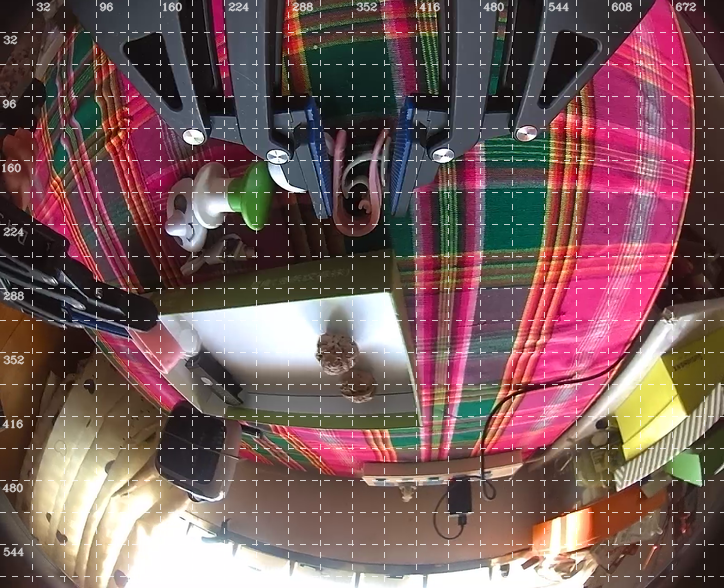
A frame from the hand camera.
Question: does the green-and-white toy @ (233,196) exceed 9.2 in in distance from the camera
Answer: Nope.

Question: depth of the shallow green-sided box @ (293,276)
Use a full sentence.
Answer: In this image, the depth of the shallow green-sided box @ (293,276) is roughly 5.7 in.

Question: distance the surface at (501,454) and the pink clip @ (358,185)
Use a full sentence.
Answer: The distance from the surface at (501,454) to the pink clip @ (358,185) is 17.0 in.

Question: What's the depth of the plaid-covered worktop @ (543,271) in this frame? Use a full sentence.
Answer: The camera is separated from the plaid-covered worktop @ (543,271) by 5.7 in.

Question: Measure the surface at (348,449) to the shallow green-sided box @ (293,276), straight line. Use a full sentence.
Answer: The shallow green-sided box @ (293,276) lies at a distance from the surface at (348,449) of about 12.1 in.

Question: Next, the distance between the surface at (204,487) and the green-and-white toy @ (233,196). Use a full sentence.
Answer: In the real scene, the surface at (204,487) and the green-and-white toy @ (233,196) are separated by 13.6 in, point to point.

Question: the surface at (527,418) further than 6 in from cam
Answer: Yep.

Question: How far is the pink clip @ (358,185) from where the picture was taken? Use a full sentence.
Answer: The pink clip @ (358,185) has a depth from the camera of 4.6 in.

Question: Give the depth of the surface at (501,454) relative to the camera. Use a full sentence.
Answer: The camera is separated from the surface at (501,454) by 12.9 in.

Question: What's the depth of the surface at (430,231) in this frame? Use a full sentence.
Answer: The distance between the lens and the surface at (430,231) is 5.5 in.

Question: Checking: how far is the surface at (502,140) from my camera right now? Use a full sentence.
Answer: In camera coordinates, the surface at (502,140) has a depth of 4.3 in.

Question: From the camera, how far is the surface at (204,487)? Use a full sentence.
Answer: The distance between the lens and the surface at (204,487) is 9.1 in.

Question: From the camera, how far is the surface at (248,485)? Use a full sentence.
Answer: The distance from the camera to the surface at (248,485) comes out to 18.7 in.

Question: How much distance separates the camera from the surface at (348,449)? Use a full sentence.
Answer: The z-distance from the camera to the surface at (348,449) is 13.3 in.

